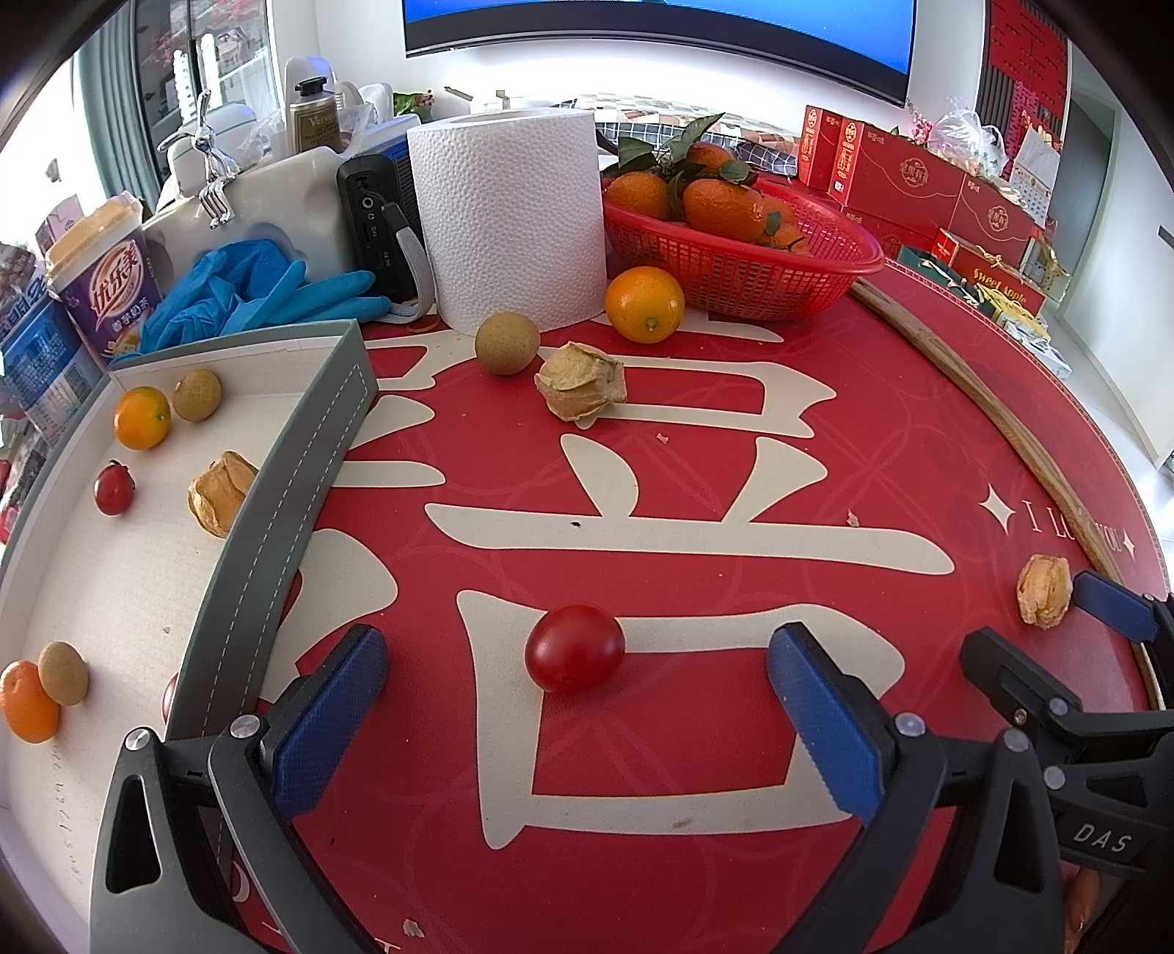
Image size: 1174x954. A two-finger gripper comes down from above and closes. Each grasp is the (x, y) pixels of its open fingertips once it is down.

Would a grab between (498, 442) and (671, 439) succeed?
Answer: No

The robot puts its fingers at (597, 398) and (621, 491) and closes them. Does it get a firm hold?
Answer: No

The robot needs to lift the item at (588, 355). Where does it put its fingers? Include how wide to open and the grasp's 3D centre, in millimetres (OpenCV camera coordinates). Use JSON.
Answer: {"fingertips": [[483, 388], [685, 420]], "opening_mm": 75, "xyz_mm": [2, -35, 158]}

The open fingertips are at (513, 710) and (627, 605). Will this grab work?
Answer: Yes

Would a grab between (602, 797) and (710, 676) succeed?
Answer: No

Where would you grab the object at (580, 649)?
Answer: [[486, 661], [654, 652]]

